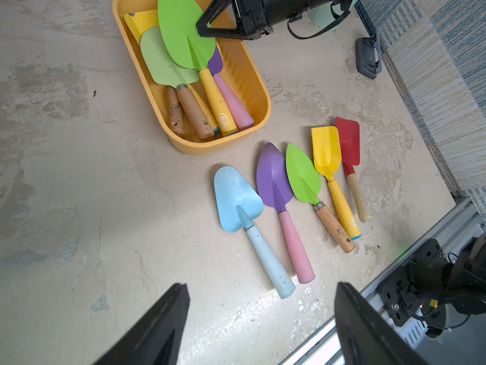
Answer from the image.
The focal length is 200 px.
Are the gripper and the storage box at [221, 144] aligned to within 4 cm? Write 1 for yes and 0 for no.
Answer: 0
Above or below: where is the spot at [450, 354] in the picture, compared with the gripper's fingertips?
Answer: below
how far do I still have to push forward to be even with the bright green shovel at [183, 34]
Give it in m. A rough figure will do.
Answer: 0.28 m
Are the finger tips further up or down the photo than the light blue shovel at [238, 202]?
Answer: down
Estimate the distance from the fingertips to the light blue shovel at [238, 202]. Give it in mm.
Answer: 220 mm
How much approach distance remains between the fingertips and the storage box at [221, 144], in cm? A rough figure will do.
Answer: 21 cm
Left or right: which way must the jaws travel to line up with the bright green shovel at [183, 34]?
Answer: left
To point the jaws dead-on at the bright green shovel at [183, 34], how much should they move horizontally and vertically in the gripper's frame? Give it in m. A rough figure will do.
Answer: 0.11 m to the left and 0.13 m up
